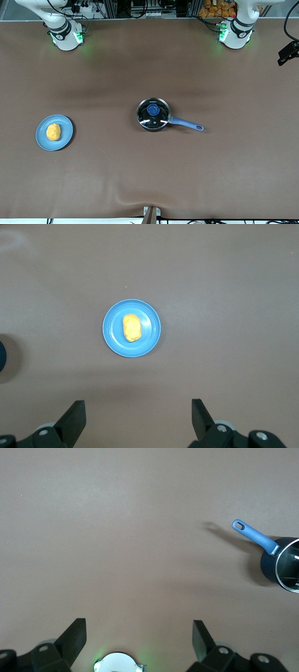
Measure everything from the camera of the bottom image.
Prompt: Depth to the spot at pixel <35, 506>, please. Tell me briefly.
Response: I'd say 593 millimetres.

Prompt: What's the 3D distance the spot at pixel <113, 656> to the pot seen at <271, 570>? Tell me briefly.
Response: Approximately 631 millimetres.

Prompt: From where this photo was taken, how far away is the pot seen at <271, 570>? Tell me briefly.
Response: Roughly 560 millimetres.

